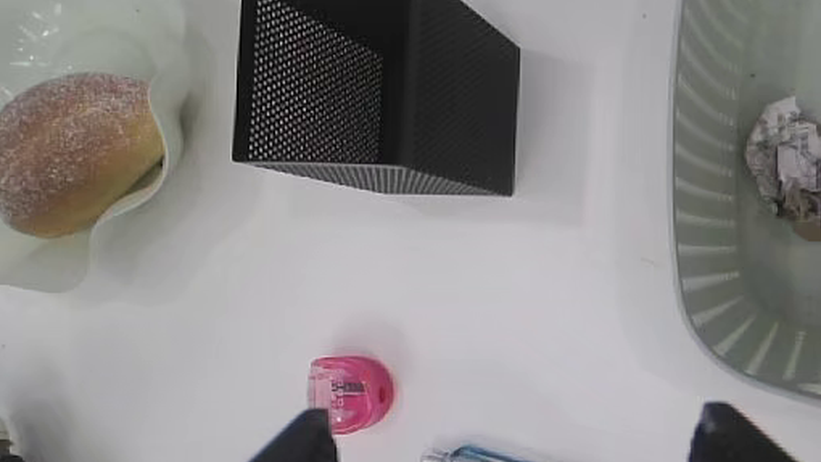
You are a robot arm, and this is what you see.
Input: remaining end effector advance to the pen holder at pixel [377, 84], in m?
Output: 0.289 m
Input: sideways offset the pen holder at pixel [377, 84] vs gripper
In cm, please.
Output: left: 5.8 cm
